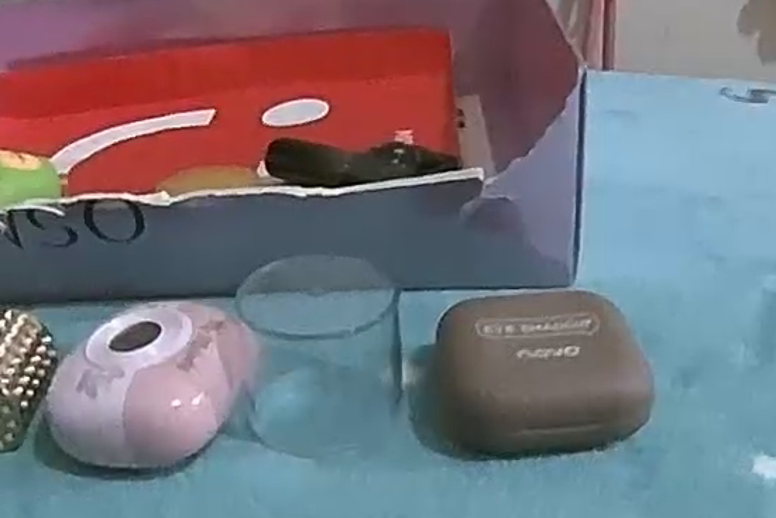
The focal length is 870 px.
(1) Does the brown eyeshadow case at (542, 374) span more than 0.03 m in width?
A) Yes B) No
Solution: A)
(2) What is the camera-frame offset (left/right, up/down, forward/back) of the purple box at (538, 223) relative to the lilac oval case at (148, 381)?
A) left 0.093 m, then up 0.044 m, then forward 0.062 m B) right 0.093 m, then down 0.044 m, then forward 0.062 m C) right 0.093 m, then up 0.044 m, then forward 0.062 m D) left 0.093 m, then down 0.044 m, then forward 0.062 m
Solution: C)
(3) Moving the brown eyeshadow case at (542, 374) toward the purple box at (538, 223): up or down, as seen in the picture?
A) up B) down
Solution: A)
